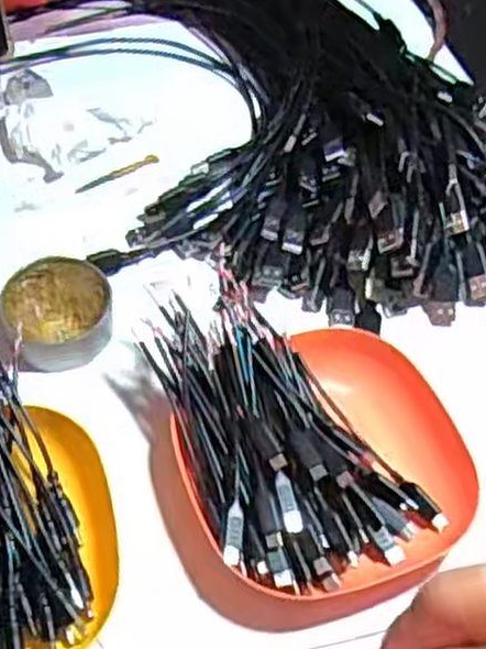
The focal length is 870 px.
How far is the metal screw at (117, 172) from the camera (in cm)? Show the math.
Endpoints: (75, 191), (158, 156)
Actual size ≈ 6.2 cm
Size in the image = √((158 − 75)² + (191 − 156)²) = 90 px
Depth = focal length × actual size ÷ size in the image = 870 × 6.2 ÷ 90 = 59.9 cm
